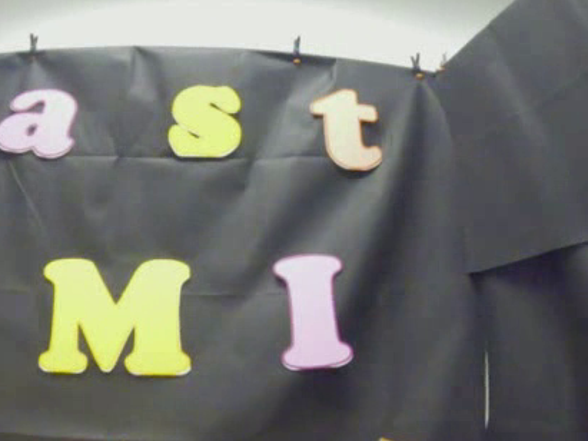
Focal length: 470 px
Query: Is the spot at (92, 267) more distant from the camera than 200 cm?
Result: no
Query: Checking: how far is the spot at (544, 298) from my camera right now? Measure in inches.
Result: That's 35.0 in.
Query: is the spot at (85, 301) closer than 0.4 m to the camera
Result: no
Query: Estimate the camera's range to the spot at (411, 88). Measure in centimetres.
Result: Roughly 142.8 cm.
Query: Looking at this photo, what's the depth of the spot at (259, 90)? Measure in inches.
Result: Estimated at 52.7 in.
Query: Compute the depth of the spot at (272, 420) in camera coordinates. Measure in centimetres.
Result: 94.5 cm or so.
